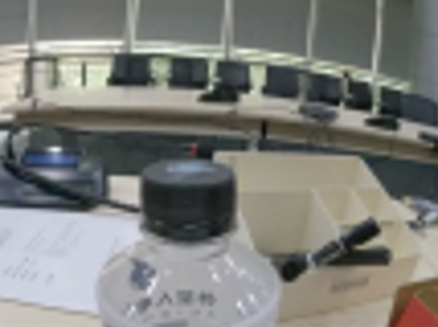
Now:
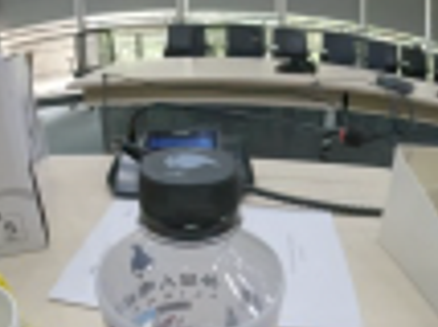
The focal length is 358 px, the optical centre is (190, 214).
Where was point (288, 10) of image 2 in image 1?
[234, 43]
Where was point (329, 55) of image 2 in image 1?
[269, 87]
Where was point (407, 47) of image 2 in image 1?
[353, 80]
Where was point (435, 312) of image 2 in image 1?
hidden
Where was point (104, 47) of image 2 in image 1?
[50, 73]
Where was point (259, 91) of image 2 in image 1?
[177, 120]
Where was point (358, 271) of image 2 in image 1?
hidden
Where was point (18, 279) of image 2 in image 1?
out of view
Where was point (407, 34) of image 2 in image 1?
[352, 67]
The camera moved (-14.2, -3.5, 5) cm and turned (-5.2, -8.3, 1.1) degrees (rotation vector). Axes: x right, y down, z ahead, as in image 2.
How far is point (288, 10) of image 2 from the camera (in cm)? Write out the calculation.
Same point in image 1: (234, 43)
Lens distortion: too large to triangulate
Estimated depth ≈ 424.5 cm
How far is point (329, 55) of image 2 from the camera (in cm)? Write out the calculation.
Same point in image 1: (269, 87)
Lens distortion: too large to triangulate
Estimated depth ≈ 412.6 cm
